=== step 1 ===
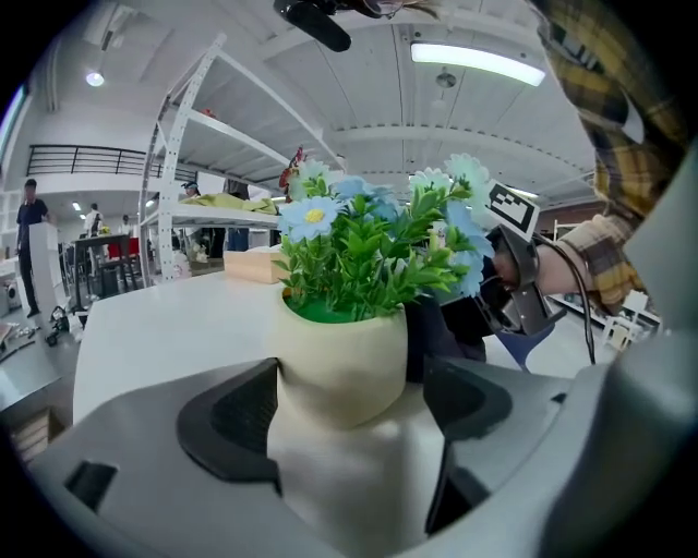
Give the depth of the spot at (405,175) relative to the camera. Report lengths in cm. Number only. 346.3
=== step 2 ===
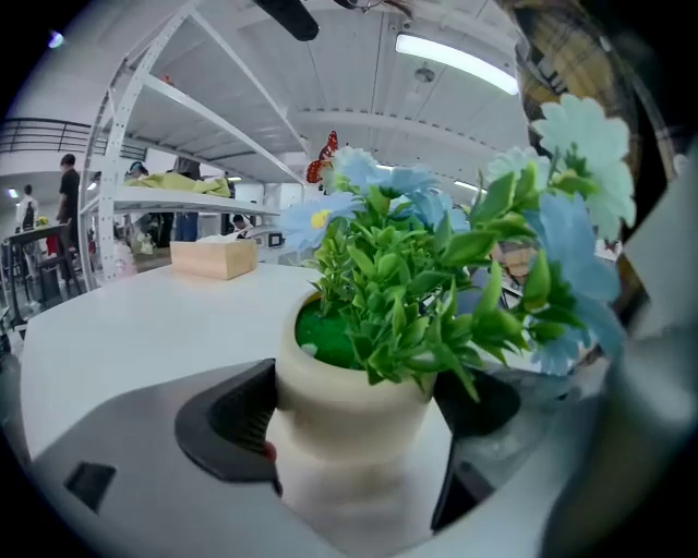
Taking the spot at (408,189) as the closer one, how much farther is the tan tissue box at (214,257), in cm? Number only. 23.9
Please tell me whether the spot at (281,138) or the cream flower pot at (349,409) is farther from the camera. spot at (281,138)
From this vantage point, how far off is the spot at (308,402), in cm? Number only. 6.1
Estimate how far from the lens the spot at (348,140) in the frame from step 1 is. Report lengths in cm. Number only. 233.0
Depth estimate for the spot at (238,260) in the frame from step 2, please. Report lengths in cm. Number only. 34.9
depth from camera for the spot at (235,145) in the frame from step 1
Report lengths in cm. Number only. 63.1
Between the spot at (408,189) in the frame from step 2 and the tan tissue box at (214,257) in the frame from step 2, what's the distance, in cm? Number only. 41.2
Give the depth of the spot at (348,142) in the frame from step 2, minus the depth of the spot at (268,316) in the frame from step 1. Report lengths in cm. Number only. 256.1
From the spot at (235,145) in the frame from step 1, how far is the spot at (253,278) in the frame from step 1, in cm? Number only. 81.5
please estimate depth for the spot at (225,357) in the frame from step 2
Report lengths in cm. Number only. 13.2
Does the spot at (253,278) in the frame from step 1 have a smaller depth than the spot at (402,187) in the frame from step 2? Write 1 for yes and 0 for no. 0
